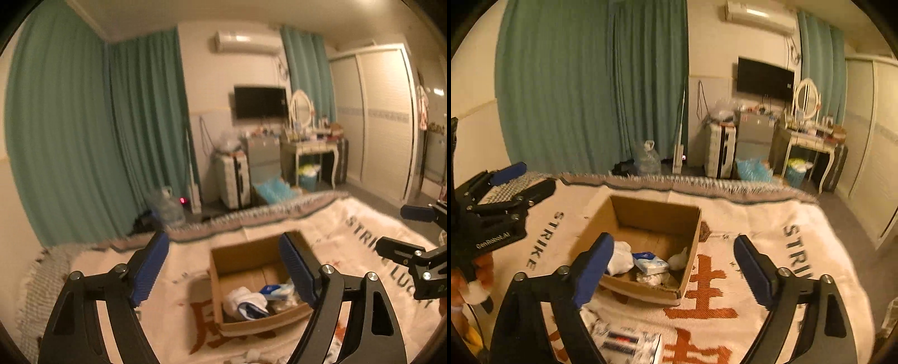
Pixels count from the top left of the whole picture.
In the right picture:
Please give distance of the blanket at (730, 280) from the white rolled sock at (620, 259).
roughly 235 mm

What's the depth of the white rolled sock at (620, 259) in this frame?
Looks like 308 mm.

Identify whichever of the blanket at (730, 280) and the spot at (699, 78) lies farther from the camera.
The spot at (699, 78).

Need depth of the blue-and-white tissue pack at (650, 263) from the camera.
Looks like 306 mm.

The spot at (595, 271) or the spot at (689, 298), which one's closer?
The spot at (595, 271), it seems.

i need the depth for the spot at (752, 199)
Roughly 523 mm from the viewpoint.

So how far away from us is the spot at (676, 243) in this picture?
It's about 398 mm away.

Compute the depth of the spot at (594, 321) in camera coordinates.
The camera is 235 mm from the spot at (594, 321).

